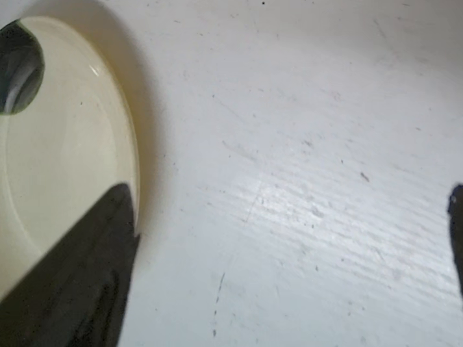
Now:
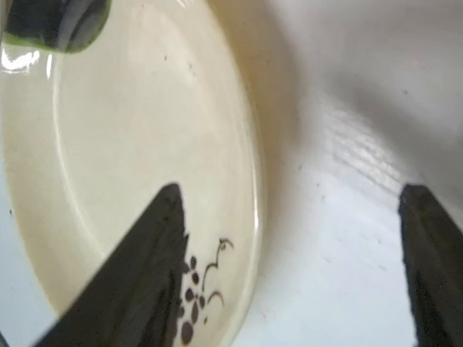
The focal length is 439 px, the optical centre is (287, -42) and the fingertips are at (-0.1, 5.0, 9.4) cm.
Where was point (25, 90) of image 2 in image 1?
out of view
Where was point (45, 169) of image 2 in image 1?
out of view
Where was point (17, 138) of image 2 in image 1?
out of view
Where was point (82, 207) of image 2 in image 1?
[25, 227]
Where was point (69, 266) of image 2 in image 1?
[12, 268]
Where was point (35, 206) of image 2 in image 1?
out of view
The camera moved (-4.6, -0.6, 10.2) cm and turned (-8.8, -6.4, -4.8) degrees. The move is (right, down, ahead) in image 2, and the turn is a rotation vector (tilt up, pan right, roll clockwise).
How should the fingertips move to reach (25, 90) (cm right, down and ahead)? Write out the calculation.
Match in image 1: out of view, so can't triangulate
Depth by eye ~ 19.8 cm
Right of the camera ~ -11.9 cm
Down from the camera ~ 5.6 cm
From the fingertips = (right, down, depth) - fingertips = (-11.9, 5.6, 19.8) - (-0.1, 5.0, 9.4) = (-11.8, 0.6, 10.4) cm
Between the fingers? no
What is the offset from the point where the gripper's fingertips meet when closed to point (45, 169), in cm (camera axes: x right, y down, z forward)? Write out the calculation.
Match in image 1: out of view, so can't triangulate
Depth by eye ~ 19.4 cm
Right of the camera ~ -10.8 cm
Down from the camera ~ 8.8 cm
From the fingertips = (right, down, depth) - fingertips = (-10.8, 8.8, 19.4) - (-0.1, 5.0, 9.4) = (-10.7, 3.8, 10.0) cm
Between the fingers? no
